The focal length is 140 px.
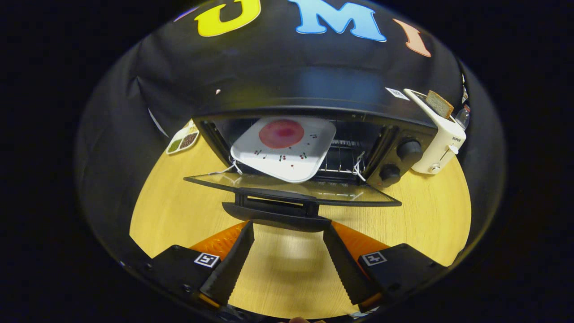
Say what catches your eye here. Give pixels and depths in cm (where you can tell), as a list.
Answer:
- white pop-up toaster (437, 143)
- bread slice (439, 104)
- small divided dish (183, 140): 39.4 cm
- black toaster oven (314, 89): 15.3 cm
- white square plate (287, 154)

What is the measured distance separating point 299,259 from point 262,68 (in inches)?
26.20

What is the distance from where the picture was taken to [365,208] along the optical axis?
8.80 inches

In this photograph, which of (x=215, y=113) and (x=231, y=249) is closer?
(x=231, y=249)

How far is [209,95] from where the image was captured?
1.678ft

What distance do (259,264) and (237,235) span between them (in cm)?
11.3

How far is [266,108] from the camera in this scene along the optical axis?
0.13 metres

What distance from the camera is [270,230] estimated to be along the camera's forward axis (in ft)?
0.68

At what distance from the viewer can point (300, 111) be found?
0.13 m

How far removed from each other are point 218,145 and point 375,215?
0.990 ft

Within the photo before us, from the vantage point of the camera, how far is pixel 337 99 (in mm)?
132

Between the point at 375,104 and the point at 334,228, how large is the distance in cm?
15.2

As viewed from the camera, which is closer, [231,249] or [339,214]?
[231,249]

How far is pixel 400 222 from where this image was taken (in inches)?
7.38

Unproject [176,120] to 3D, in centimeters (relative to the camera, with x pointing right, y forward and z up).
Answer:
(-55.8, 49.8, 24.2)

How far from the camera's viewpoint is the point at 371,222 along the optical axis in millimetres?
203

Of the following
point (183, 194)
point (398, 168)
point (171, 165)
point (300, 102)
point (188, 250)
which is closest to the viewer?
point (188, 250)

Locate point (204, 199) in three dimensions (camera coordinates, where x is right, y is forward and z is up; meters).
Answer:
(-0.182, 0.257, -0.086)
